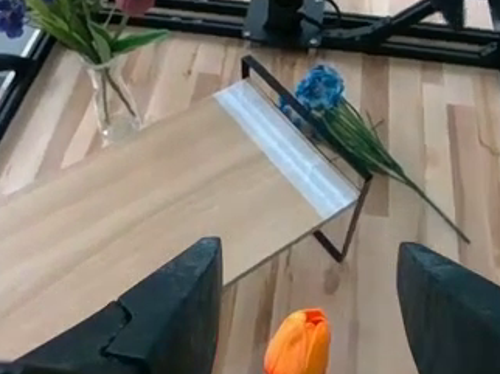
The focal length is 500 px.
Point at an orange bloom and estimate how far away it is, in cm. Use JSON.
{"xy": [302, 340], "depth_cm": 25.6}
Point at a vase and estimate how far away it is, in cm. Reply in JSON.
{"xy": [118, 114], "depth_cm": 72.4}
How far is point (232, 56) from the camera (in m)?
0.812
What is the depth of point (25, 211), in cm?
46.9
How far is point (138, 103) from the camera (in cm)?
74.8
